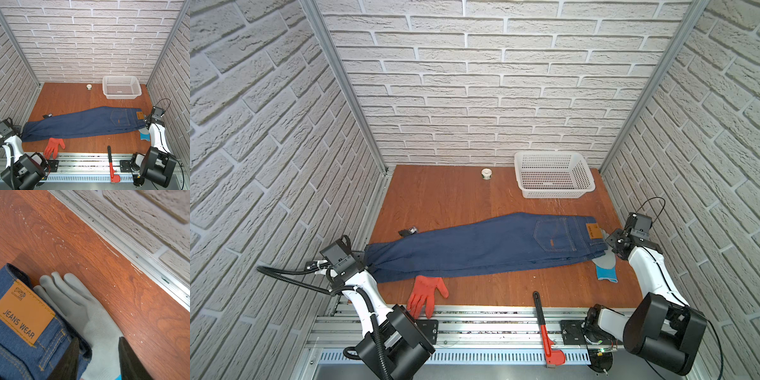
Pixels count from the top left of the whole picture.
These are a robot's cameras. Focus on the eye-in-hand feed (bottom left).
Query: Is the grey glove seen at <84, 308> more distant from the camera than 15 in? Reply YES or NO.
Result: NO
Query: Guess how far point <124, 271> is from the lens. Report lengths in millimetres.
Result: Depth: 180 mm.
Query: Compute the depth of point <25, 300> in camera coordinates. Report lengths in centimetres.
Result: The depth is 14.9 cm.
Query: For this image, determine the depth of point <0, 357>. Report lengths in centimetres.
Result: Around 15.8 cm.
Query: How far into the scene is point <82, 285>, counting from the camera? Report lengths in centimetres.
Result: Roughly 17.9 cm from the viewpoint.
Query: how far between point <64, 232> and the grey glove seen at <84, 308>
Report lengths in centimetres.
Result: Estimated: 13.8 cm.
